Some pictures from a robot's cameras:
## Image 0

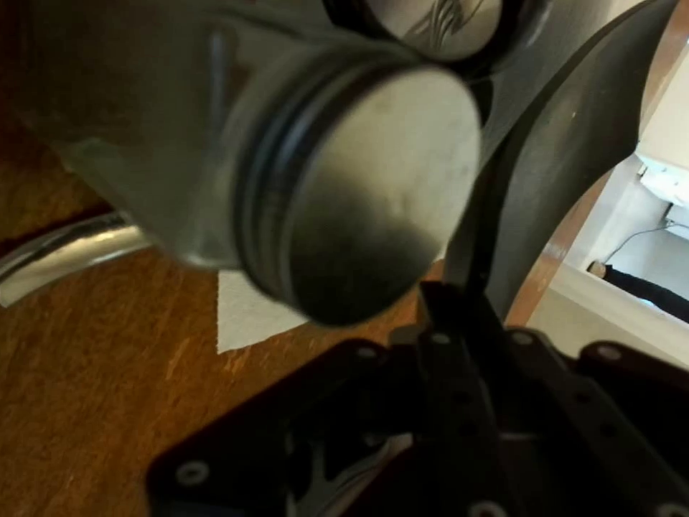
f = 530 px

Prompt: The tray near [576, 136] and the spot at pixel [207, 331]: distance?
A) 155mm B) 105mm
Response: A

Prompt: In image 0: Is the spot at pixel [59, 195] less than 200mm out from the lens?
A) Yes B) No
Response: A

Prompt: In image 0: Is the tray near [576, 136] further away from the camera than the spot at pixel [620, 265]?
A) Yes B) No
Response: B

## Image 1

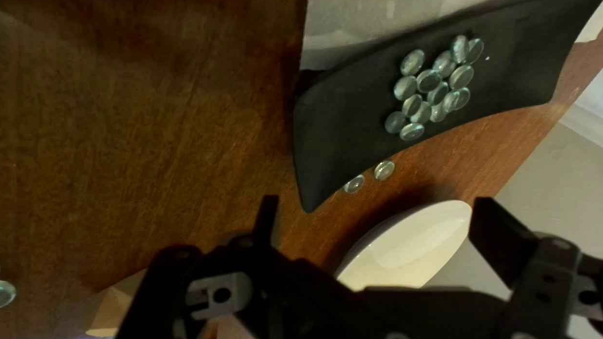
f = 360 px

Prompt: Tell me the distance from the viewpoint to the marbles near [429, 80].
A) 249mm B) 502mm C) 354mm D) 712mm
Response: A

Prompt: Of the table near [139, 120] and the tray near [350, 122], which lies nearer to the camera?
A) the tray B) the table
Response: B

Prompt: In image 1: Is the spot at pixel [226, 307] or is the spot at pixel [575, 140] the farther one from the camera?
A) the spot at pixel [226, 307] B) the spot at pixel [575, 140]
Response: B

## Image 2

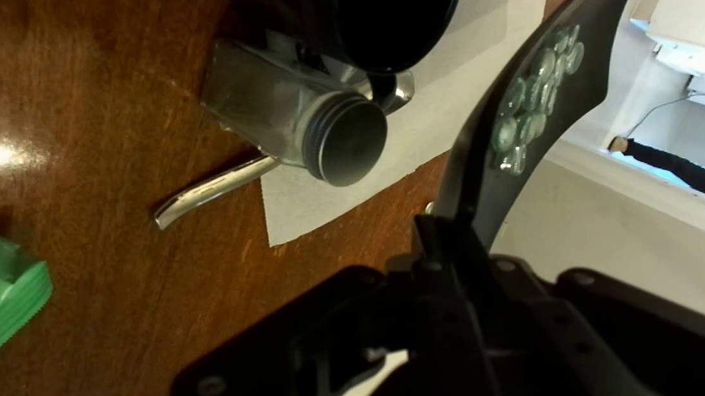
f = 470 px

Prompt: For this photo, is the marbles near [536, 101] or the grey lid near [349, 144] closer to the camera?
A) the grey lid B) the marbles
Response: B

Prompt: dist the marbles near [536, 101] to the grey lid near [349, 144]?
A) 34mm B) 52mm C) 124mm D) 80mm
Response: D

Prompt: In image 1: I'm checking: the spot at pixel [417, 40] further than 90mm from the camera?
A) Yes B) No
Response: A

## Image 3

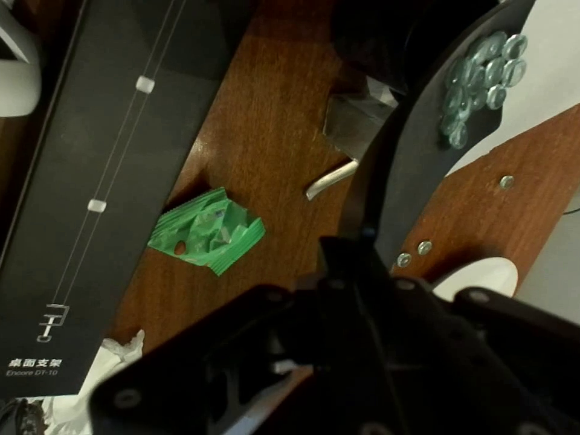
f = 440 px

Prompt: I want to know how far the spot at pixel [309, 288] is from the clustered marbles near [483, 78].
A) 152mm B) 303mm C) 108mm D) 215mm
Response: C

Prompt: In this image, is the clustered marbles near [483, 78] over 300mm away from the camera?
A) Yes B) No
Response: B

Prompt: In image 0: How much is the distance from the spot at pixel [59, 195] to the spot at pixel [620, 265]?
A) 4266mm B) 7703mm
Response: A

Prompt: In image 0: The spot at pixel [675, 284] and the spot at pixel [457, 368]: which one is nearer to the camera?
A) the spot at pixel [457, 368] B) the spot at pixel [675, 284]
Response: A

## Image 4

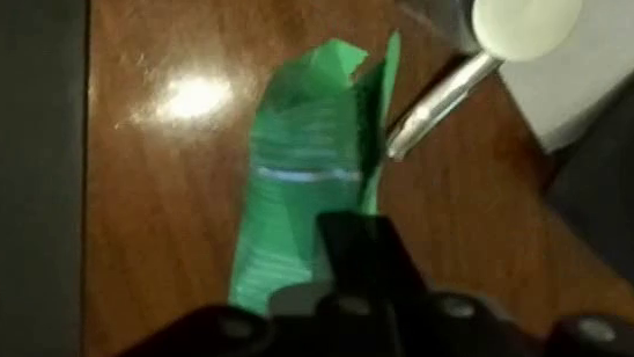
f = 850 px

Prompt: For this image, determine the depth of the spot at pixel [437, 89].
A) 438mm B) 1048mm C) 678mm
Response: A

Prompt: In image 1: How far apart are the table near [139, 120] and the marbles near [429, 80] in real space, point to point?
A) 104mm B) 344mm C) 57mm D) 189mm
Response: D

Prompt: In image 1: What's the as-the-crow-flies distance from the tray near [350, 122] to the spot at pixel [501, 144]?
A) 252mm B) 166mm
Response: A

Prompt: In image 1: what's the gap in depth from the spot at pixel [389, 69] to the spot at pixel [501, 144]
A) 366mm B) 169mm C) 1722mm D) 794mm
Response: B

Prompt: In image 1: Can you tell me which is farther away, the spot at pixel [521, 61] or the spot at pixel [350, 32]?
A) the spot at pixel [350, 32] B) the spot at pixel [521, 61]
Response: B

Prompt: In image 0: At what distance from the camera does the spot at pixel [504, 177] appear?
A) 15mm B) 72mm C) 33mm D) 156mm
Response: D

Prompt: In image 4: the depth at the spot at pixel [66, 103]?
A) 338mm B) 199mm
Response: A

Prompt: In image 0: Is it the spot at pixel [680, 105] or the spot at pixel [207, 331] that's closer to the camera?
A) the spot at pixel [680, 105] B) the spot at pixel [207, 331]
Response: B

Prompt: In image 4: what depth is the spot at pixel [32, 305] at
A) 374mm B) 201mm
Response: A

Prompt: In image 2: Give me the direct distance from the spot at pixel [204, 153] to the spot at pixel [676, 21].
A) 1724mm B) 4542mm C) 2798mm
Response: C

